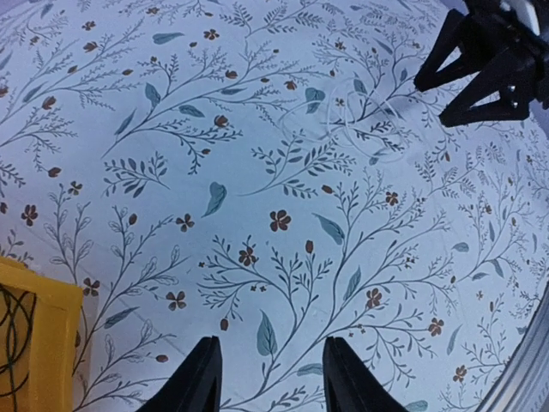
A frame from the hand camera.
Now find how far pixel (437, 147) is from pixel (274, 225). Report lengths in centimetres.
approx. 20.1cm
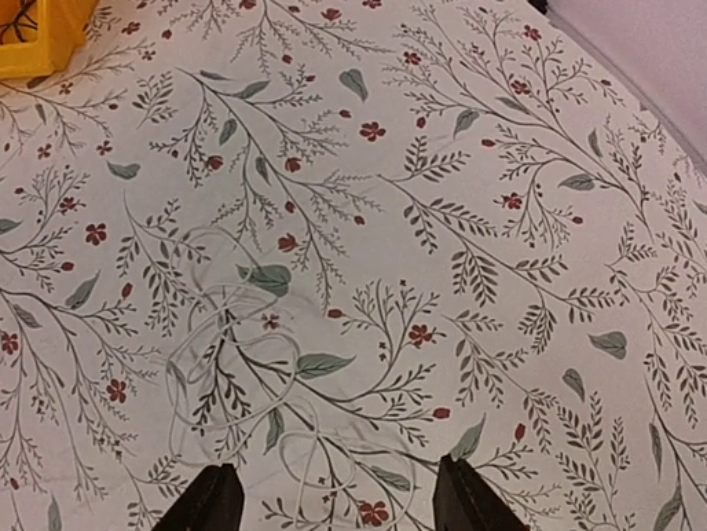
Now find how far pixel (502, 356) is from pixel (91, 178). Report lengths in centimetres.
approx. 29.7cm
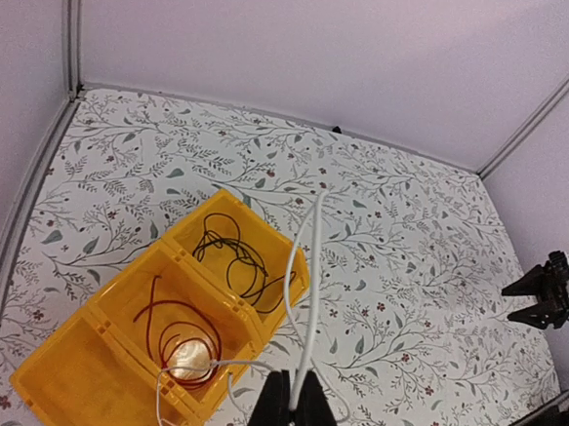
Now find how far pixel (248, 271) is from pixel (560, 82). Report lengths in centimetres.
approx. 98.3cm
